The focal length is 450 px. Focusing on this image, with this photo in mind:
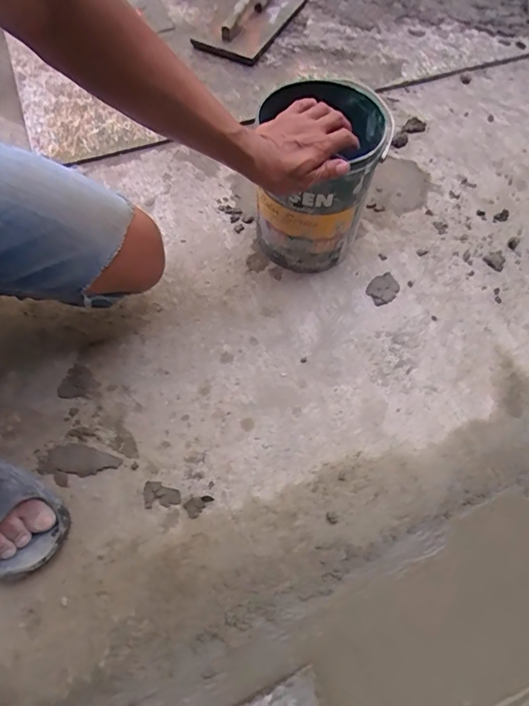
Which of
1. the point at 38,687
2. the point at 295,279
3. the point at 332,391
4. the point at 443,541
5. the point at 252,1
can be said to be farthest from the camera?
the point at 252,1

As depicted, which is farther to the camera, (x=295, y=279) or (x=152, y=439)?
(x=295, y=279)

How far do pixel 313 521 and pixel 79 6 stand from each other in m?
0.558

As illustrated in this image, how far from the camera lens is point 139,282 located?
58.2 centimetres

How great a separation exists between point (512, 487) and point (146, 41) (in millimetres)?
642

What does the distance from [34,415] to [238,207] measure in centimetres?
46.5

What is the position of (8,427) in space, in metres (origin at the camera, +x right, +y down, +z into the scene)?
(-0.339, 0.098, 0.590)

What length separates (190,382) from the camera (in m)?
0.638

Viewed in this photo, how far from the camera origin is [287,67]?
0.949 metres

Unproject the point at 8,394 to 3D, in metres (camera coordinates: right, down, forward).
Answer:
(-0.352, 0.057, 0.614)

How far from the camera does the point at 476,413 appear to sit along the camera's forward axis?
624 mm

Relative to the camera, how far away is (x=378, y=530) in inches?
21.73

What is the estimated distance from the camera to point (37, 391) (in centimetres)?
61.8

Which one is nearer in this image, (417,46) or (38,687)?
(38,687)

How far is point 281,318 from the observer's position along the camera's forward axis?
68.9cm

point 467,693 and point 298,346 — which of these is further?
point 298,346

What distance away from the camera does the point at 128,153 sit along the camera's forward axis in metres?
0.832

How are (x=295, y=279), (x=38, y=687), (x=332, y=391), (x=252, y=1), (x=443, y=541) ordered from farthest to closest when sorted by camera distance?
(x=252, y=1) → (x=295, y=279) → (x=332, y=391) → (x=443, y=541) → (x=38, y=687)

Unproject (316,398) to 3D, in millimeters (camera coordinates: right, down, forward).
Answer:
(73, 65, 633)

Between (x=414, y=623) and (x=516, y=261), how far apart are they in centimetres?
57.5

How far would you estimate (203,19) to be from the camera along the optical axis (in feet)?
3.205

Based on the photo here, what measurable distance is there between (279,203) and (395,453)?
0.376 meters

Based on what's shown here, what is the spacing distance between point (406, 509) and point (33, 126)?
36.17 inches
